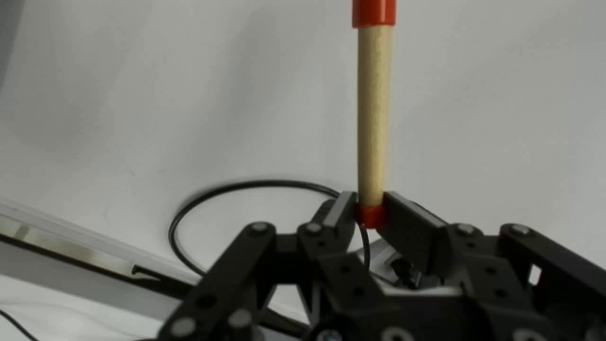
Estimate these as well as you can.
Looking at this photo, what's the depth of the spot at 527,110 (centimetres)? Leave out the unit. 25.3
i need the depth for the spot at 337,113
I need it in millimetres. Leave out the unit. 266
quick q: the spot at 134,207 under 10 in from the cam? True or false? False
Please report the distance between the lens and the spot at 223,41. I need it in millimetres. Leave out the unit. 228
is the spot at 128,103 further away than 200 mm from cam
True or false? True
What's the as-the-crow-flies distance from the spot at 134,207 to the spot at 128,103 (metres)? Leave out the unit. 0.136
